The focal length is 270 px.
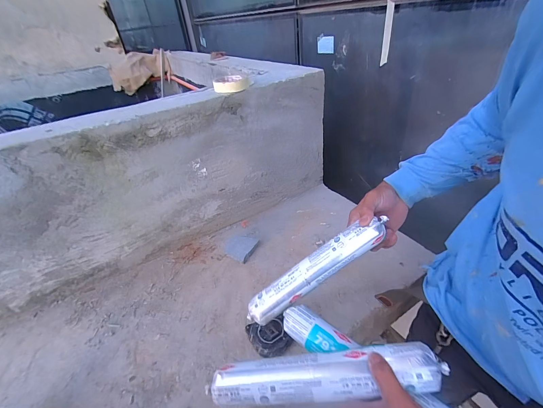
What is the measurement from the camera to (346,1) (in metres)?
0.856

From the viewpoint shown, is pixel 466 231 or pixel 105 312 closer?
pixel 466 231

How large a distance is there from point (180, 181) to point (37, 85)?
1.172 m

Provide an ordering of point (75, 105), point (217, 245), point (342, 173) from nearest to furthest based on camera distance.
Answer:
point (217, 245) → point (342, 173) → point (75, 105)

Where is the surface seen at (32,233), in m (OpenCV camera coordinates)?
(-0.518, 0.064, 0.577)

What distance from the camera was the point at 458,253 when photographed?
39.5 cm

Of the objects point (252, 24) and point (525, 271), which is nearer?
point (525, 271)

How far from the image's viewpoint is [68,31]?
1.320 m

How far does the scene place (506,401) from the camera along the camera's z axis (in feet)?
1.309

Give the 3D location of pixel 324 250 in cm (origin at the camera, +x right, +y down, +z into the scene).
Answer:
(8.6, 7.7, 43.8)

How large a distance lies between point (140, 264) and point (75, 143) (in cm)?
36.3

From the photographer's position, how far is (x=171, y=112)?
60.7 centimetres

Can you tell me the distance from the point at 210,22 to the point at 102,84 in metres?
0.716

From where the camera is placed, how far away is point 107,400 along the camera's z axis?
493 mm

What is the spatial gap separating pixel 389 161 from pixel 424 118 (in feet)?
0.679

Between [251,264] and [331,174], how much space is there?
2.309 feet

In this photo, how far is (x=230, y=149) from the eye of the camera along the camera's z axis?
0.739m

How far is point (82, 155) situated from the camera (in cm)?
55.4

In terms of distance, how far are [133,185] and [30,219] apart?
0.209m

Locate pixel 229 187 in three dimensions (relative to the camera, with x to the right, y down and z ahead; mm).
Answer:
(-126, -50, 796)

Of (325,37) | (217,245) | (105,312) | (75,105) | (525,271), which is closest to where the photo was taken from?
(525,271)

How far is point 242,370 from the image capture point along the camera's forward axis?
33.6 cm

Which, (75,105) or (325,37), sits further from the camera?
(75,105)
